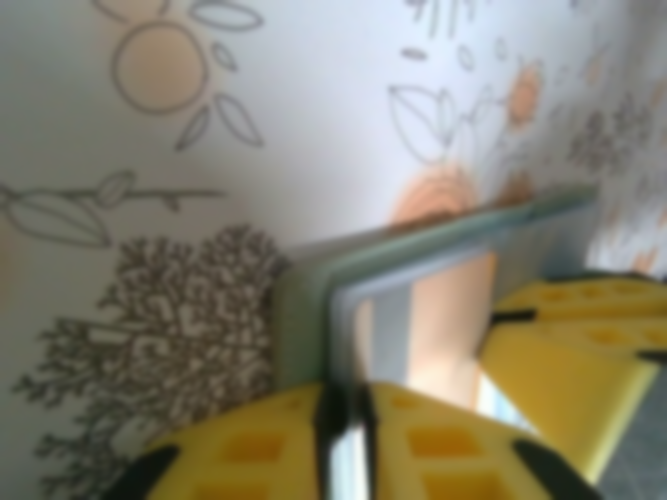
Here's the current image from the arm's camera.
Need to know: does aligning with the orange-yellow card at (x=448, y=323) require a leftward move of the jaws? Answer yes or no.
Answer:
No.
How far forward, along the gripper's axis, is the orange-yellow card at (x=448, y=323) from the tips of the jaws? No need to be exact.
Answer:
20 mm from the fingertips.
